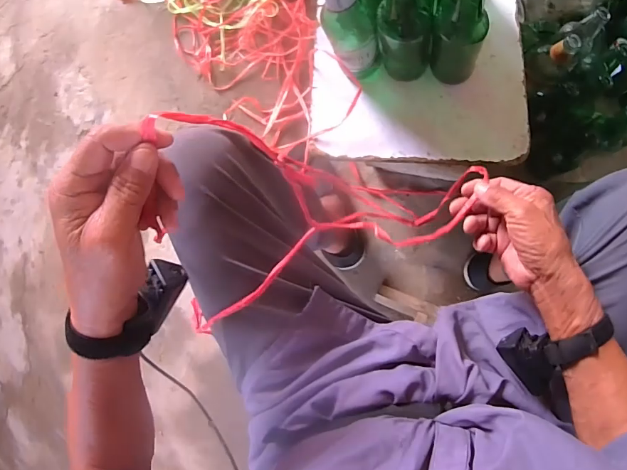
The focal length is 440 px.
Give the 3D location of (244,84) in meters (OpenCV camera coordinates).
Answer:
(-0.146, -0.314, 0.878)

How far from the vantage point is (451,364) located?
391mm

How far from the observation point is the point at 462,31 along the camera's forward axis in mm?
446

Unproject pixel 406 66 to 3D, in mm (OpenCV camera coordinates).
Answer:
(132, -235, 576)

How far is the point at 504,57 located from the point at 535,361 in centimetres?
45.2

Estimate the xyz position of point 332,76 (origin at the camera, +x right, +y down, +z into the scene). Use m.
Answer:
(0.029, -0.236, 0.627)

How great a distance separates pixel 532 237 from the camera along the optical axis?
355 millimetres

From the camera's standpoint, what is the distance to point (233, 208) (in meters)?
0.408

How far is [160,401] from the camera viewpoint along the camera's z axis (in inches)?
35.08

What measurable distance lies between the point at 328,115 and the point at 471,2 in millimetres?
277

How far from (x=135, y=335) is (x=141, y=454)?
0.148 metres

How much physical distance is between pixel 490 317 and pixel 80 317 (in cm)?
41.6

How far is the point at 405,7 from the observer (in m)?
0.434

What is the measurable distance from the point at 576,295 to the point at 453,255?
0.489m

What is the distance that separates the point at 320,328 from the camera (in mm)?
450

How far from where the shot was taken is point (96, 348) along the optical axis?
0.918ft

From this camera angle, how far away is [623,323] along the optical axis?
362 millimetres

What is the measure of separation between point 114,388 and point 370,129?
483 millimetres
